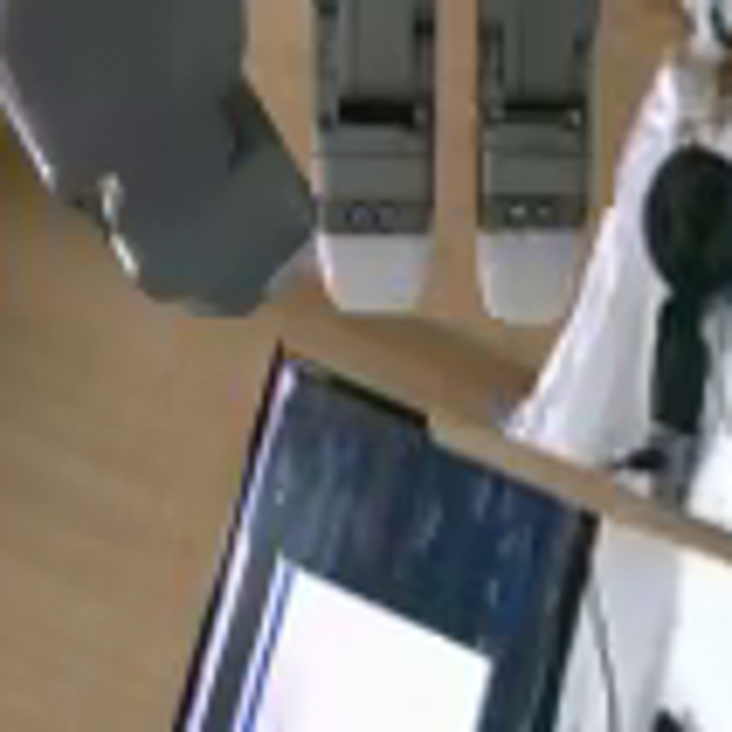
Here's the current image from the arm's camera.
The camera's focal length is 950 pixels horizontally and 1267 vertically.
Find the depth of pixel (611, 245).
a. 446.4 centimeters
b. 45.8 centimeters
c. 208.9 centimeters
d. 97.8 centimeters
d.
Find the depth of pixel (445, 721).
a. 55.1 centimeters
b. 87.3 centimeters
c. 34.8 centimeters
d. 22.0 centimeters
b.
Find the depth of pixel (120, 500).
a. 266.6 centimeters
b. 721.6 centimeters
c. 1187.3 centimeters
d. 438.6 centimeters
a.
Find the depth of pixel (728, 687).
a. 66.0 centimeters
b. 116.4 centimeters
a.
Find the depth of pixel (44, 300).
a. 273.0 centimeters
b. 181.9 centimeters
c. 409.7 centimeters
a.
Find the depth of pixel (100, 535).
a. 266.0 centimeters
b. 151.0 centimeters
a.
